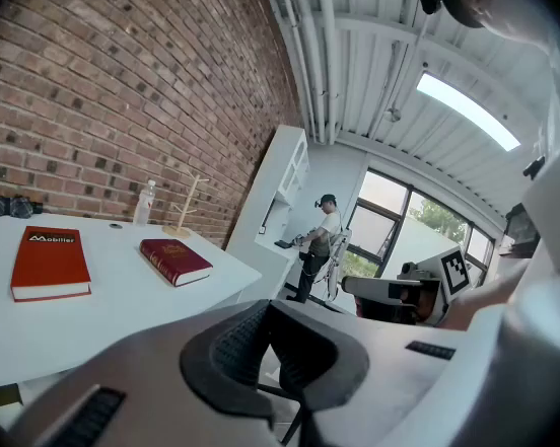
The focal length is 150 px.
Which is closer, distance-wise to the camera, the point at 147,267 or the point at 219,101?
the point at 147,267

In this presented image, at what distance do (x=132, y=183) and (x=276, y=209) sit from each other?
1.66 metres

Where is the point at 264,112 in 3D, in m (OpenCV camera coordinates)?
(-0.124, -0.988, 1.183)

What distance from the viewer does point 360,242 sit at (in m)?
2.59

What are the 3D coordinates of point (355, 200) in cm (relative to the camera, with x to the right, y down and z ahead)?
(123.1, -38.1, 237.8)

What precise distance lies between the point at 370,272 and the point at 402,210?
1256mm

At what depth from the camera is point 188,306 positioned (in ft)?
1.04

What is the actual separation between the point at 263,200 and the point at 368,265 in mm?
2315

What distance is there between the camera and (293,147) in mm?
1325

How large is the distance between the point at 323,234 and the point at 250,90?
162.1 centimetres

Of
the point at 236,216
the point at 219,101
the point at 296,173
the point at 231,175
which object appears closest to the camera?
the point at 219,101

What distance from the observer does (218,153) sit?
94.9cm

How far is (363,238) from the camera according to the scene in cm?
258.2

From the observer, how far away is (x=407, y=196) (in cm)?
239.8

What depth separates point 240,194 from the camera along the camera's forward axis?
1.41 metres

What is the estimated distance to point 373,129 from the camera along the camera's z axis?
1.96 m

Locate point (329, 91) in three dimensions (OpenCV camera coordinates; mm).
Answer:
(560, -1439, 1359)

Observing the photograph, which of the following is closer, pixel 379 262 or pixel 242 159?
pixel 242 159

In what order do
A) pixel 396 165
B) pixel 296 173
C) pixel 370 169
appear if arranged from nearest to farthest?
pixel 296 173 → pixel 396 165 → pixel 370 169

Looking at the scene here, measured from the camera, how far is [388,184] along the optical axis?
251.2 cm

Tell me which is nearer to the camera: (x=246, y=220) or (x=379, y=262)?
(x=246, y=220)

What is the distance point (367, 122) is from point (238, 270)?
2640mm

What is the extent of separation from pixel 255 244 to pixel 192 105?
1115 millimetres
